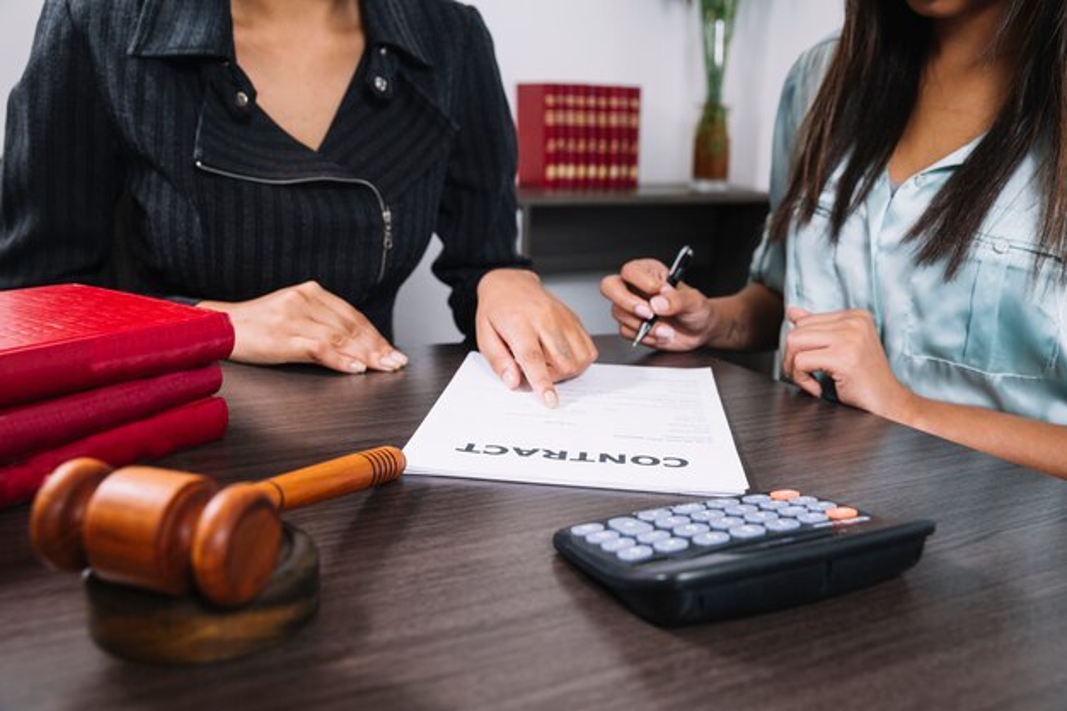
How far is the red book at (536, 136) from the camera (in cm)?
255.9
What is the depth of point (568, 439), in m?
0.714
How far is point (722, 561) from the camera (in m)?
0.463
